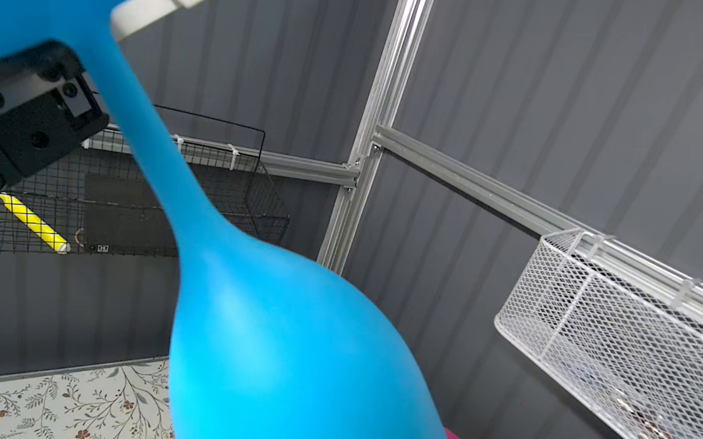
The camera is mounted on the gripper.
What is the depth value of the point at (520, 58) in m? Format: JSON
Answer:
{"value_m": 0.600}
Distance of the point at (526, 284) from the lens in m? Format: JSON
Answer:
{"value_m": 0.438}
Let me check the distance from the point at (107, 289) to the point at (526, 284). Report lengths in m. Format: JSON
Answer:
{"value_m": 0.642}
